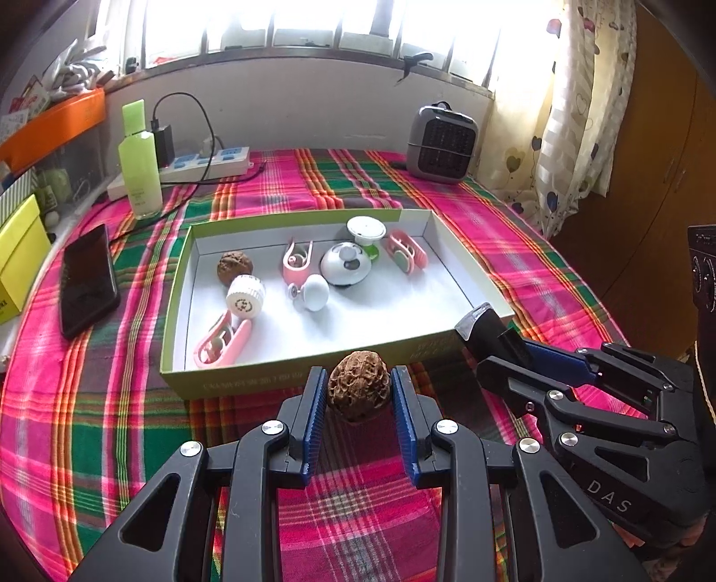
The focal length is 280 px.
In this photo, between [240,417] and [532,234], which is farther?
[532,234]

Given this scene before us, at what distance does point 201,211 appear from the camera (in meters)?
0.278

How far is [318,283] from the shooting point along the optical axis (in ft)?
0.635

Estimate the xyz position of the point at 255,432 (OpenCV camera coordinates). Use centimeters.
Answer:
(-3.2, 3.9, 7.5)

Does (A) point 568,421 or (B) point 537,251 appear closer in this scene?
(A) point 568,421

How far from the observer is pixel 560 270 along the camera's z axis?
1.050 ft

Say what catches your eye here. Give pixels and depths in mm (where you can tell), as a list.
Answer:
- patterned curtain (577,112)
- plaid-covered tabletop (112,430)
- dark phone (90,280)
- shallow green-sided box (269,381): 147 mm
- pale green bottle (140,166): 217 mm
- small grey heater (442,143): 381 mm

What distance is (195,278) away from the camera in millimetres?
207

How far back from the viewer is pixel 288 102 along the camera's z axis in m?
0.448

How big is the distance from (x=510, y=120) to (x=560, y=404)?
0.746 meters

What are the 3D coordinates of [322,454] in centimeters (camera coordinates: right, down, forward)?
(-2.0, 8.5, 13.9)

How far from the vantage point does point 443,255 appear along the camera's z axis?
0.266m

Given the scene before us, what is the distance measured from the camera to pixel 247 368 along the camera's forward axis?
13.1 centimetres

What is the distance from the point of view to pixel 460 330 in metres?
0.148

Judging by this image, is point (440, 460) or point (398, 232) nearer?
point (440, 460)

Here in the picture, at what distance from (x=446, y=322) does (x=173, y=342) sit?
20.2 centimetres

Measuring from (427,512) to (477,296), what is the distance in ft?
0.581

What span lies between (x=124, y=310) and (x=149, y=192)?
16.9cm
